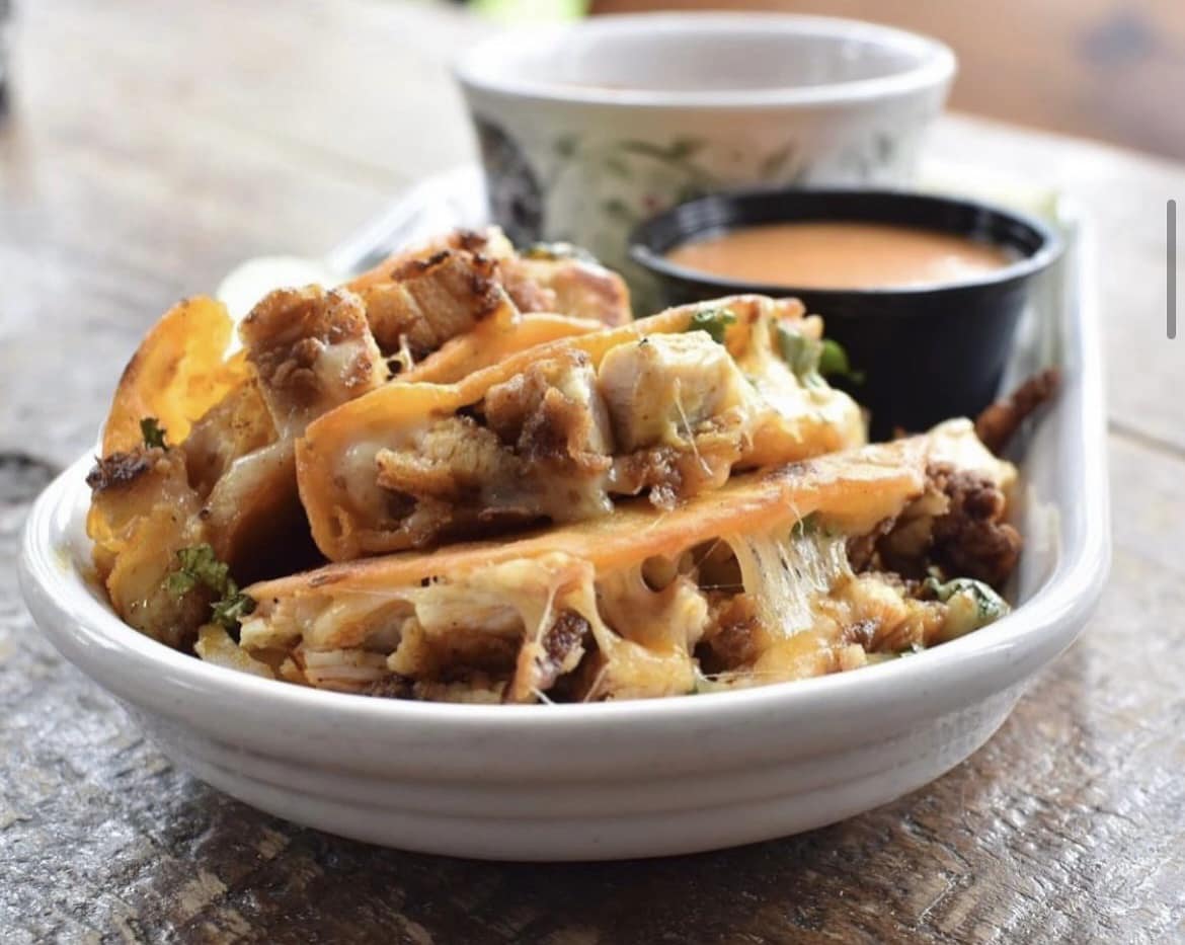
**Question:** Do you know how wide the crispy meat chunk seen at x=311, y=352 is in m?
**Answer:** 0.019 m

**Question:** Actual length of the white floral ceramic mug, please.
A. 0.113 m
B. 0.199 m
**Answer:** A.

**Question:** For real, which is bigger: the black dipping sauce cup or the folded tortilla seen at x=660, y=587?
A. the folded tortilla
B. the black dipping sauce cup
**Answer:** A.

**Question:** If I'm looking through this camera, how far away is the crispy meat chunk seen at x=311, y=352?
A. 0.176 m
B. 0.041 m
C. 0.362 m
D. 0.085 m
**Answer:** C.

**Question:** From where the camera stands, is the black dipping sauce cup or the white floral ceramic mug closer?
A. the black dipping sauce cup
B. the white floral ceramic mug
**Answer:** A.

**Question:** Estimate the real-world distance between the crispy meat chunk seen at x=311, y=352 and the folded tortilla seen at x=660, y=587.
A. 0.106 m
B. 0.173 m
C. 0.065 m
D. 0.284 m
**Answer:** C.

